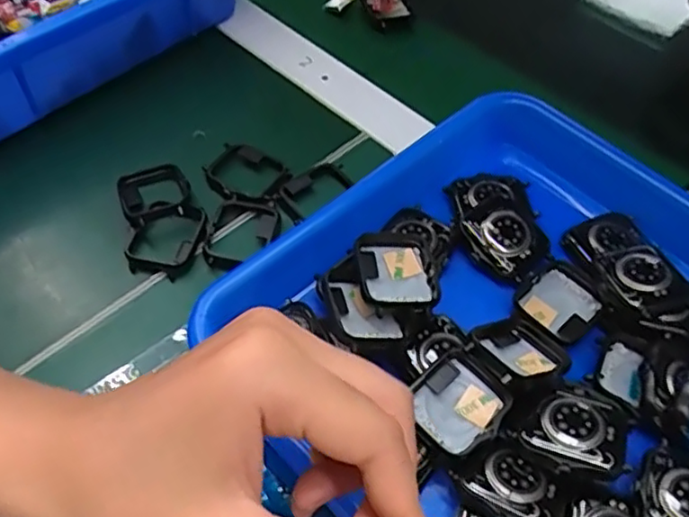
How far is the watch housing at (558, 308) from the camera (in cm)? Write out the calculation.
Edges: (530, 275), (593, 325)
Real size ≈ 3.9 cm
Size in the image = √((593 - 530)² + (325 - 275)²) = 80 px
Focal length ≈ 640 px
Depth = focal length · real size / size in the image = 640 · 3.9 / 80 = 31.2 cm
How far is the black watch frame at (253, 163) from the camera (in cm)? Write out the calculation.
Edges: (204, 174), (291, 174)
Real size ≈ 5.1 cm
Size in the image = 291 - 204 = 87 px
Depth = focal length · real size / size in the image = 640 · 5.1 / 87 = 37.5 cm
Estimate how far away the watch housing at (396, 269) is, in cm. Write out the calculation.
Edges: (357, 269), (435, 269)
Real size ≈ 3.6 cm
Size in the image = 435 - 357 = 78 px
Depth = focal length · real size / size in the image = 640 · 3.6 / 78 = 29.5 cm
